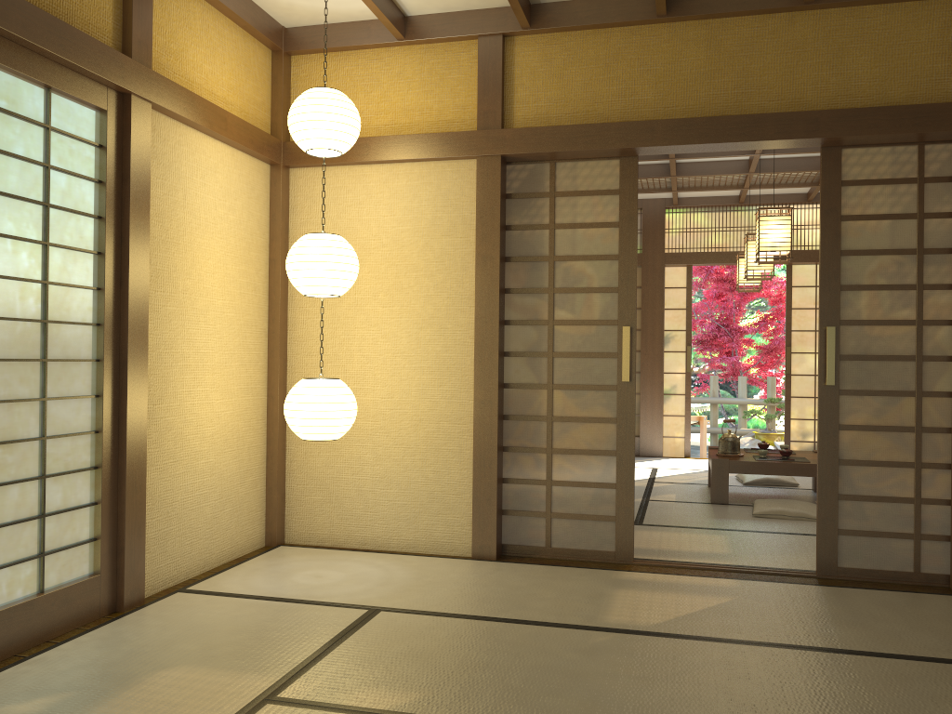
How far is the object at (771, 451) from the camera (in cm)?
706.6
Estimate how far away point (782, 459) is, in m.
6.505
